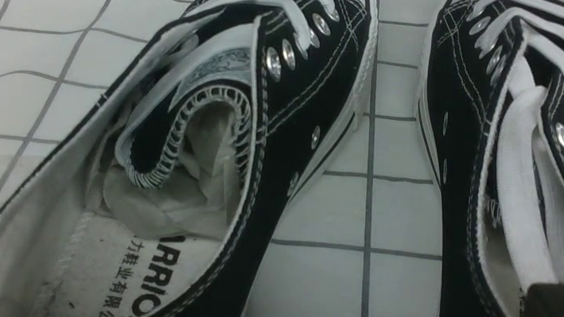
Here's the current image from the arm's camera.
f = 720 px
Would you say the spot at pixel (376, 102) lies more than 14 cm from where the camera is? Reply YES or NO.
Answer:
YES
